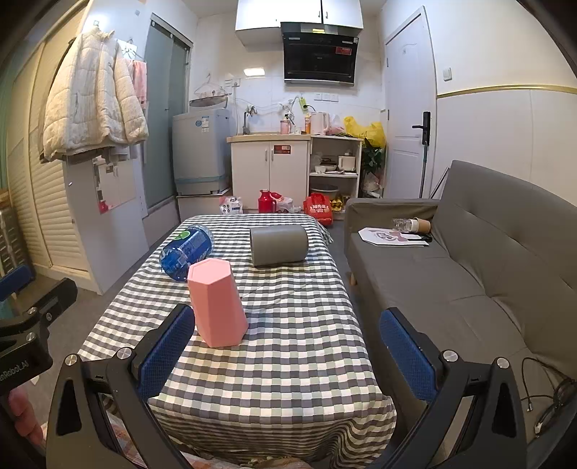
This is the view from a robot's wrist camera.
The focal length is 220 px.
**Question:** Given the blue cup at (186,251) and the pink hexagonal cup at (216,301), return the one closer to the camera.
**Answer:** The pink hexagonal cup

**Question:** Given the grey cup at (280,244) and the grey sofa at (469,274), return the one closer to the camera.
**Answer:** The grey cup

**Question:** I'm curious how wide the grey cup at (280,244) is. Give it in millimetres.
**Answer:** 74 mm

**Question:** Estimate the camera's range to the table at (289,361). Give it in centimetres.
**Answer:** 22.6 cm

